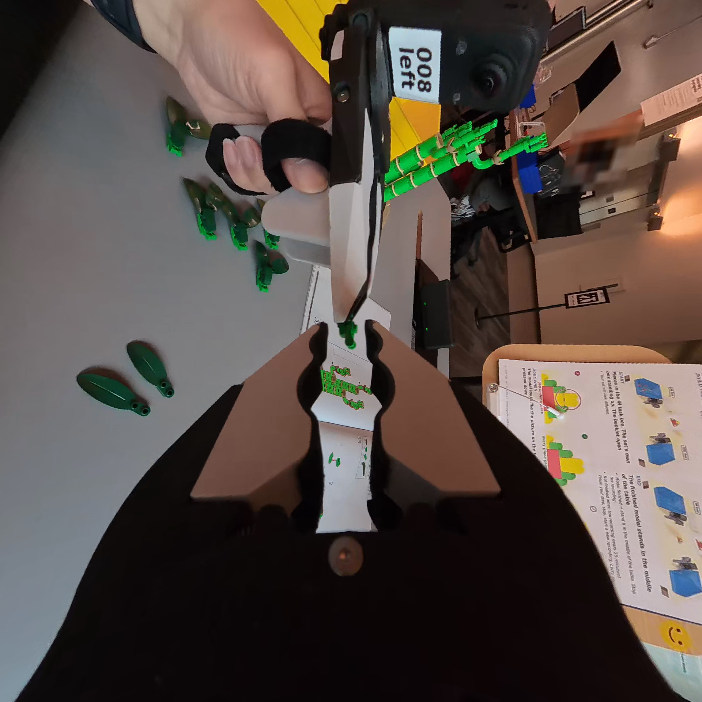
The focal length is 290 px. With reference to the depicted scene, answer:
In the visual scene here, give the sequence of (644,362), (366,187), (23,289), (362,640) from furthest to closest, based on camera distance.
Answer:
(644,362) > (23,289) > (366,187) > (362,640)

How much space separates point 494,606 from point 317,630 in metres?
0.027

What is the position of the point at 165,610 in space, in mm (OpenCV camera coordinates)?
(-28, 39, 44)

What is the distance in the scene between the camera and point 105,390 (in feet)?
0.644

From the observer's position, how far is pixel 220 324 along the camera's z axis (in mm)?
267

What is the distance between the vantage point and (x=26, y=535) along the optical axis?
0.167 m

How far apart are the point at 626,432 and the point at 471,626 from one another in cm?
47.9

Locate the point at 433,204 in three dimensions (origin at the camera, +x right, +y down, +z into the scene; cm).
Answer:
(20.0, -35.2, 71.0)

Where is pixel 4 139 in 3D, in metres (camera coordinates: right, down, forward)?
(-0.206, -0.126, 0.175)

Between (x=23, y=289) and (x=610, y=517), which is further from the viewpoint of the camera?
(x=610, y=517)

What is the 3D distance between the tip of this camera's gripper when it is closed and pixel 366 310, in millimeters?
297

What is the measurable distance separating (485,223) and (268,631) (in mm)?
2735

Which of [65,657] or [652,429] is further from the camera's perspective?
[652,429]

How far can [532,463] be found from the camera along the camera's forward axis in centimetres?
7.0

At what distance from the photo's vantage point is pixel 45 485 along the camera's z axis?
174mm

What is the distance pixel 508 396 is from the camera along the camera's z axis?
429mm

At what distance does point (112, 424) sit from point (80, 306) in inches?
3.20

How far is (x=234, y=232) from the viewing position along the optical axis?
278 millimetres

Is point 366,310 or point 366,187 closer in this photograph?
point 366,187

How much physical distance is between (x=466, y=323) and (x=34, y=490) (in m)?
3.189

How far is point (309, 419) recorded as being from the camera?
8.2 centimetres

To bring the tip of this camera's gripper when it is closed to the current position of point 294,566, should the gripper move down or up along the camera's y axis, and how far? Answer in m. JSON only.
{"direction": "down", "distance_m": 0.049}

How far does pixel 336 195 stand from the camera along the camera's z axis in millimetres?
137

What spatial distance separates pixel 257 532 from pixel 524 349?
1.601ft

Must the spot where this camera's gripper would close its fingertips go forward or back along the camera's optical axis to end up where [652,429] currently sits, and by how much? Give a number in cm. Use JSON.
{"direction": "forward", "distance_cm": 21.7}

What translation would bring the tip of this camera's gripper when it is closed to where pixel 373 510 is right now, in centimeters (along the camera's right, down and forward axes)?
(3.3, 23.3, 25.2)

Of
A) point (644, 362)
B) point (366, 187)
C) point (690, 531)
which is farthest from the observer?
point (644, 362)
